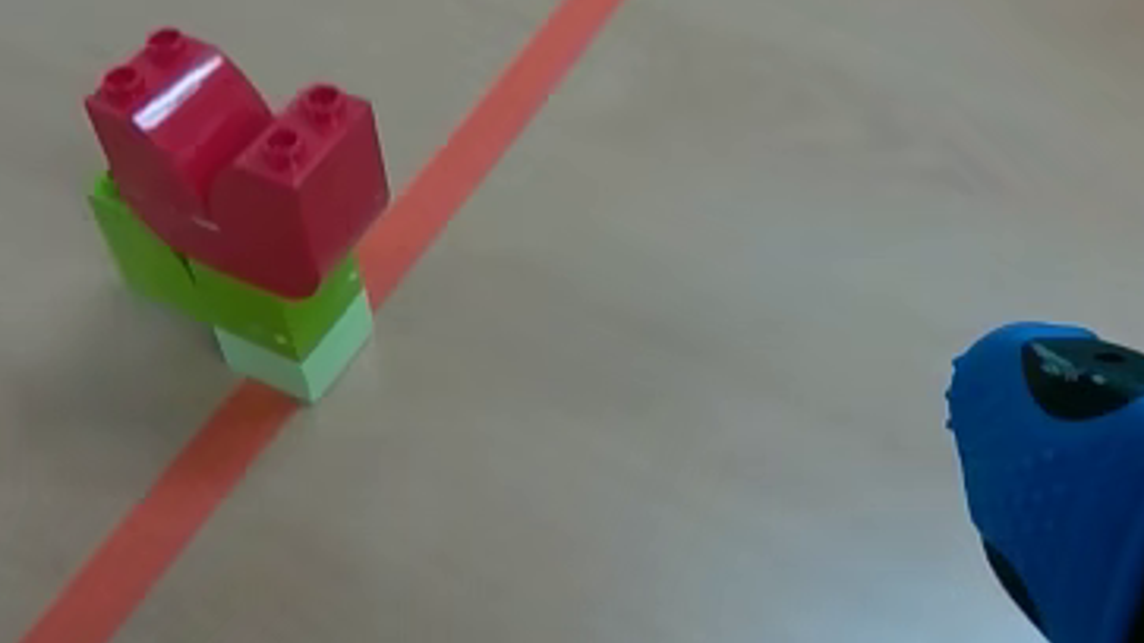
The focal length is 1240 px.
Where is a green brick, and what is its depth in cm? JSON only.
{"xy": [152, 269], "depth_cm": 34.4}
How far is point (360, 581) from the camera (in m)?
0.328
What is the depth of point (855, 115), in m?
0.431
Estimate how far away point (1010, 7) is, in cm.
46.5
